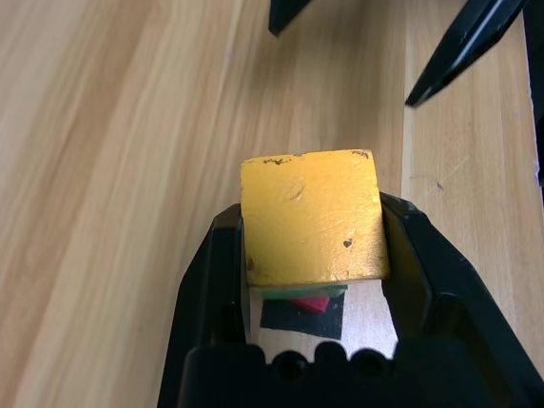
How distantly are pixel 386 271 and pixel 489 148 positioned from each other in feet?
0.685

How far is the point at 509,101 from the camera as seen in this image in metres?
0.281

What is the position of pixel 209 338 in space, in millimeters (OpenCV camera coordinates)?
(-13, 28, 78)

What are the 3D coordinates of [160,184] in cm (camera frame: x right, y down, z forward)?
(-8.0, -1.4, 26.5)

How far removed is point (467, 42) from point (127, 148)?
22.5cm

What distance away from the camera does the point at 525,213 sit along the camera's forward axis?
0.826 ft

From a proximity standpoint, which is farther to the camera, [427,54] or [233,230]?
[427,54]

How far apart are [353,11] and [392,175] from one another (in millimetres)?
150

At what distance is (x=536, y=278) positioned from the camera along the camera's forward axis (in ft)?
0.776

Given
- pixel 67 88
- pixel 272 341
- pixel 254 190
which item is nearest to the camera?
pixel 254 190

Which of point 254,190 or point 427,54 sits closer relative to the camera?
point 254,190

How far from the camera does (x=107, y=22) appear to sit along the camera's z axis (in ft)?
1.023

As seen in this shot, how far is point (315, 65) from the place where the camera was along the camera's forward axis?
297 millimetres

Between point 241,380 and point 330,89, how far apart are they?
26.2cm

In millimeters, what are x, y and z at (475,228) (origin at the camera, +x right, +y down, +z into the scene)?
(133, 16, 250)

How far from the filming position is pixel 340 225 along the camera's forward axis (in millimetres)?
113

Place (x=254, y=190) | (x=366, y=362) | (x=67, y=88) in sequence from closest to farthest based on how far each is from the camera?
(x=366, y=362), (x=254, y=190), (x=67, y=88)

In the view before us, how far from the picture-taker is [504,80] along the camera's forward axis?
28.7 centimetres

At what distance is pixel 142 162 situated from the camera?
0.892 ft

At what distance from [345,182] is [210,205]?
0.157 meters

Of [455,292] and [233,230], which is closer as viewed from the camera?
[455,292]

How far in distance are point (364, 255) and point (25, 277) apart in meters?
0.233

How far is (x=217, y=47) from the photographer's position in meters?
0.304
